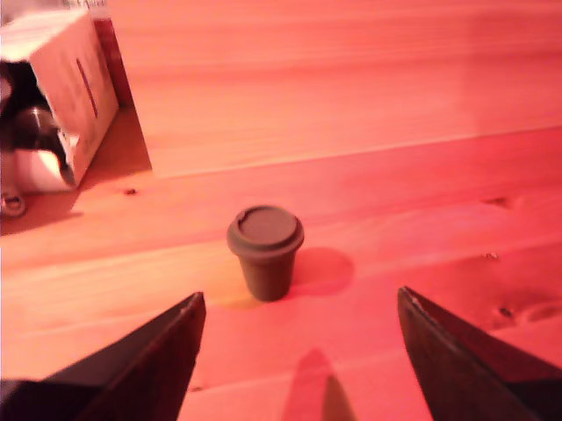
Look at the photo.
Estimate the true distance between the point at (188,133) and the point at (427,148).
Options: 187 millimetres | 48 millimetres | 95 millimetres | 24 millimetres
187 millimetres
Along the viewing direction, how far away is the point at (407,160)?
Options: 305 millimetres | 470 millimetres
305 millimetres
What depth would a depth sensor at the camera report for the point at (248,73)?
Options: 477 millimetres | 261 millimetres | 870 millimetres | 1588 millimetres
261 millimetres
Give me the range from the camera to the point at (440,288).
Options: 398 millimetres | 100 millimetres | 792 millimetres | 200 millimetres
200 millimetres
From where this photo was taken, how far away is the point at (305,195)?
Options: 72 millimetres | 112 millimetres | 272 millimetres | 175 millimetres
272 millimetres
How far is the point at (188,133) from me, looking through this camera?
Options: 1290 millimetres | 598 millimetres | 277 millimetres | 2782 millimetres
277 millimetres
